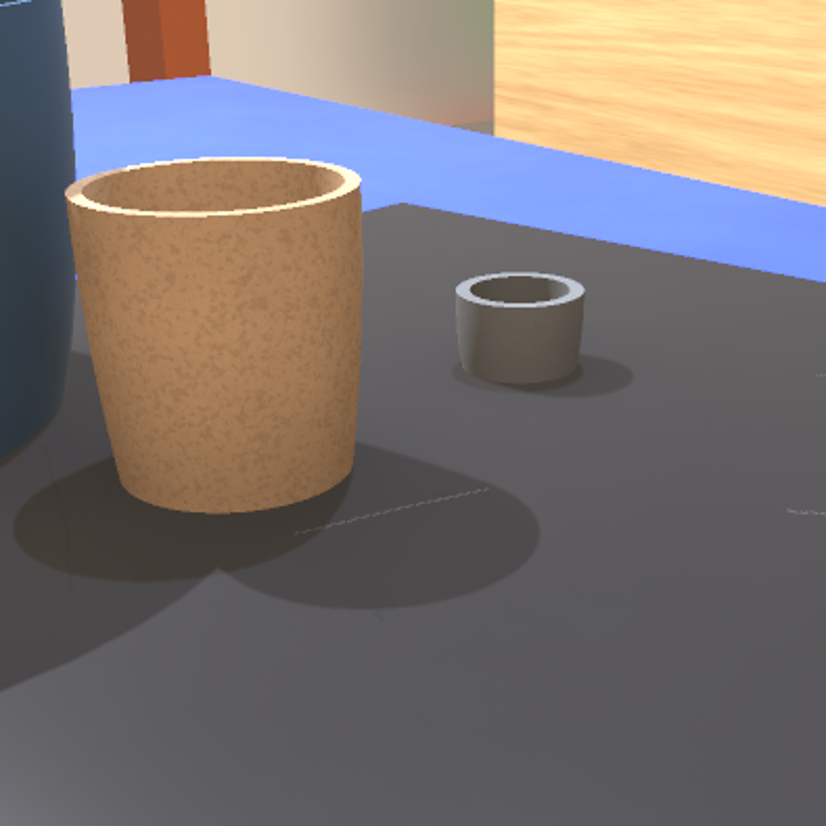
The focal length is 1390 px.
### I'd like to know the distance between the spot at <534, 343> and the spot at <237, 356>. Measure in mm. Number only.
93

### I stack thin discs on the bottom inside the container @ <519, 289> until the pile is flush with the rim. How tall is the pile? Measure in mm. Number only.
16

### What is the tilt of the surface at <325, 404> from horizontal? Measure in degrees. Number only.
85

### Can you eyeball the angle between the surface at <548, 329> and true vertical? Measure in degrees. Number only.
2

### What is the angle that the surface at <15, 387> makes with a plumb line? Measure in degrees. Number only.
11

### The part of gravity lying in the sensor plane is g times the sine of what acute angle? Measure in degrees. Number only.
69

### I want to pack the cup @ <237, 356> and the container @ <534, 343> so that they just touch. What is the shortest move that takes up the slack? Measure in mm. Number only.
44

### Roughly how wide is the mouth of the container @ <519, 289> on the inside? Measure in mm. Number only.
24

